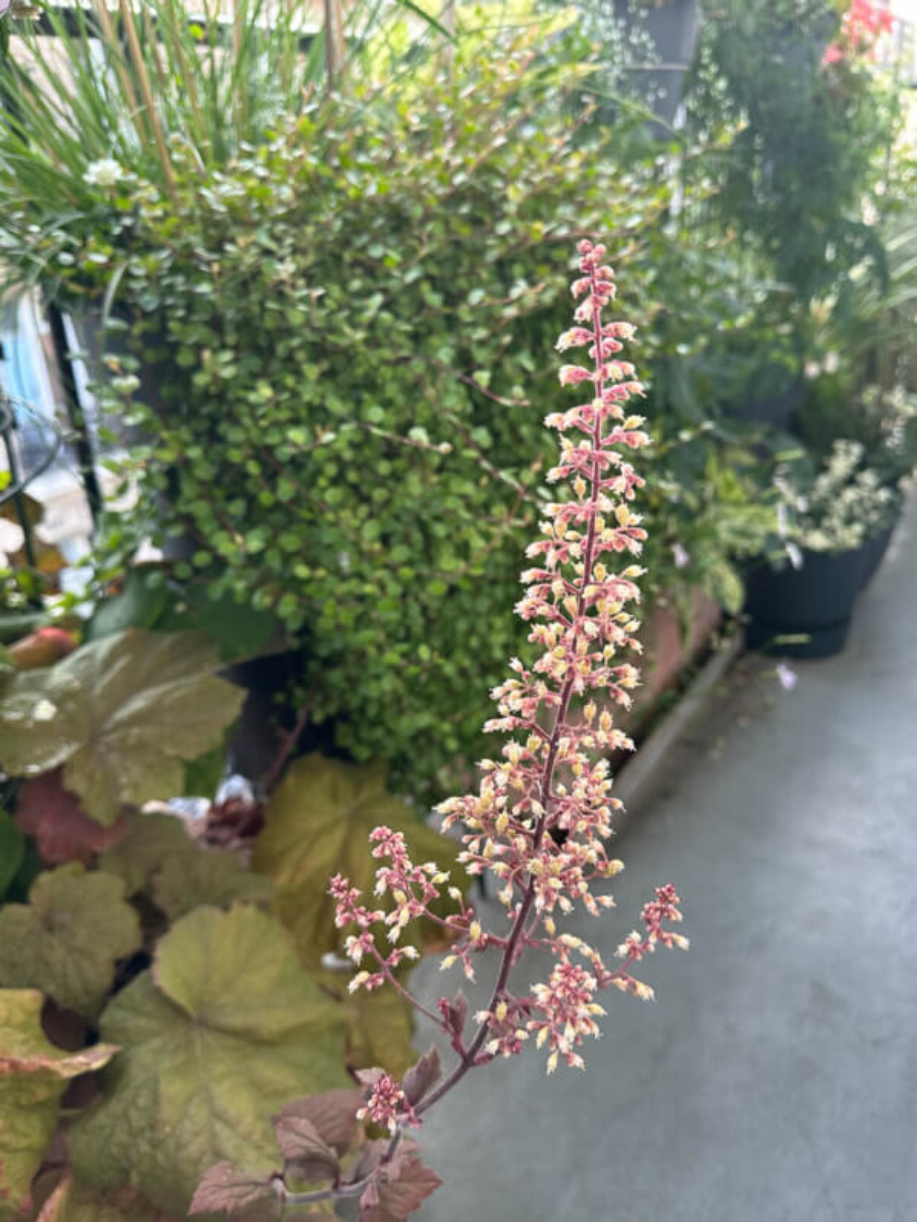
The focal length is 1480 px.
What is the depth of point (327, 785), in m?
0.826
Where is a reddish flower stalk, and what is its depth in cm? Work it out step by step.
Position in the image: (543, 755)
Opposite edges: (351, 1192), (597, 249)
Span in the image = √((597 − 351)² + (1192 − 249)²) = 975 px
Actual span ≈ 29.7 cm
Depth = focal length × actual span / span in the image = 1480 × 29.7 / 975 = 45.1 cm
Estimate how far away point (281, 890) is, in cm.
79.0
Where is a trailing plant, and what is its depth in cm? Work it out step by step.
Position in the image: (364, 382)
Opposite edges: (339, 744), (407, 88)
Span in the image = √((407 − 339)² + (744 − 88)²) = 660 px
Actual span ≈ 34.7 cm
Depth = focal length × actual span / span in the image = 1480 × 34.7 / 660 = 77.8 cm
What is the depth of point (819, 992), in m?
0.876
